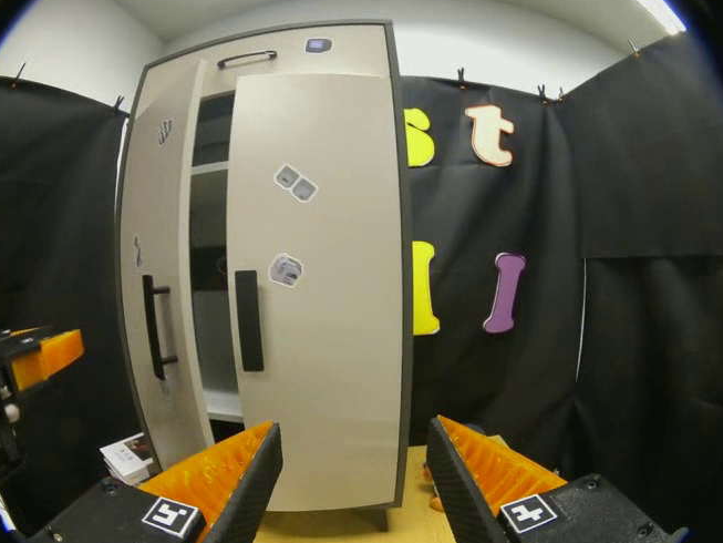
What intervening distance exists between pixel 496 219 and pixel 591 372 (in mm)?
755

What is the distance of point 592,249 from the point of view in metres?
1.023

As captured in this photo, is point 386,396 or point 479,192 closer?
point 386,396

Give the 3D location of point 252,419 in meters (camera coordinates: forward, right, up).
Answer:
(0.453, -0.168, -0.256)

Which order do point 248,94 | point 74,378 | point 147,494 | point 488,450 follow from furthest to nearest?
point 74,378
point 248,94
point 488,450
point 147,494

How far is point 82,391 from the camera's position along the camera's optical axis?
2.678 ft

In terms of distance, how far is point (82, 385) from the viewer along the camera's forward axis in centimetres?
82.5

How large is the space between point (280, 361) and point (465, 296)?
2.541 ft

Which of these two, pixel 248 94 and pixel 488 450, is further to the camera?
pixel 248 94

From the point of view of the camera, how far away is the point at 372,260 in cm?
47.2

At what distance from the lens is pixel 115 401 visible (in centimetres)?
94.2

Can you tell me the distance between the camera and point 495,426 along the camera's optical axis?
1.086 m

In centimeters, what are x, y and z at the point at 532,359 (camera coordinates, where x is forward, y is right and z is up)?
(108.0, 63.8, -34.7)

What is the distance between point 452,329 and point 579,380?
0.631 m

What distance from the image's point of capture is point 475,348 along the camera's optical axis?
1080 millimetres

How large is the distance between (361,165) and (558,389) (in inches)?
47.28

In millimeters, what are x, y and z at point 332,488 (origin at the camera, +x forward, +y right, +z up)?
(461, -46, -420)

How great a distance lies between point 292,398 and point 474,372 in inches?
32.37

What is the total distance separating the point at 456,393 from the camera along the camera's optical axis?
1.080 meters

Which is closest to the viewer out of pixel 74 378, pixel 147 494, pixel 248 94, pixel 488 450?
pixel 147 494

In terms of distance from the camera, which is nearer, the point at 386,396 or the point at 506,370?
the point at 386,396

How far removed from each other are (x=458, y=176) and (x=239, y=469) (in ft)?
3.735

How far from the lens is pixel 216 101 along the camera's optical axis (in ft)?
1.711
